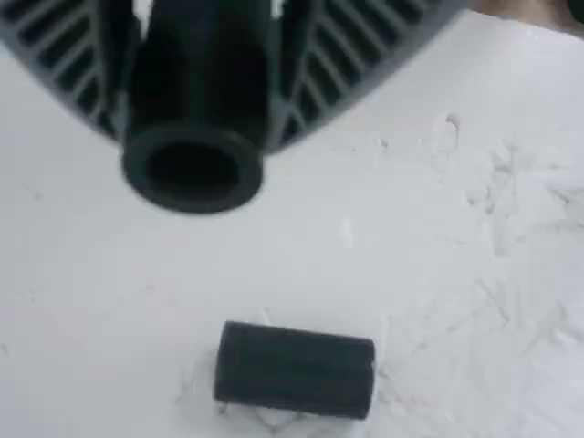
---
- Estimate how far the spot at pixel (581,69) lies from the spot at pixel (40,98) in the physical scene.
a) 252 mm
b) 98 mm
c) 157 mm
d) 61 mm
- a
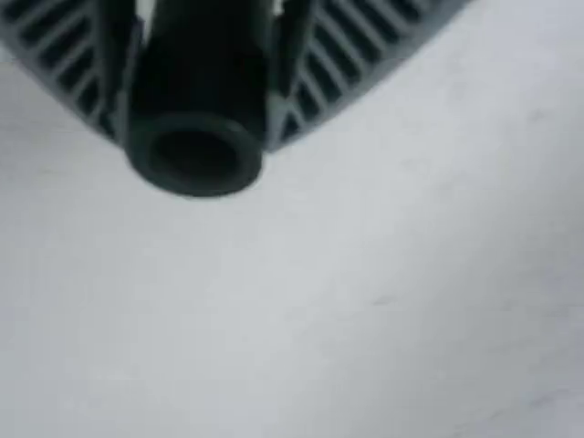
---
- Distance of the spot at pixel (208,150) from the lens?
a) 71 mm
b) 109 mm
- a
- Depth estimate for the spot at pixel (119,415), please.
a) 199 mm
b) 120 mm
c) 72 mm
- a
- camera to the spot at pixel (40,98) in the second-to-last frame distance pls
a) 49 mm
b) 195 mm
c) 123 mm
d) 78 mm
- b
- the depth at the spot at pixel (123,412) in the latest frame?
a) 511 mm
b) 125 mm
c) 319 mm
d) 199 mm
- d
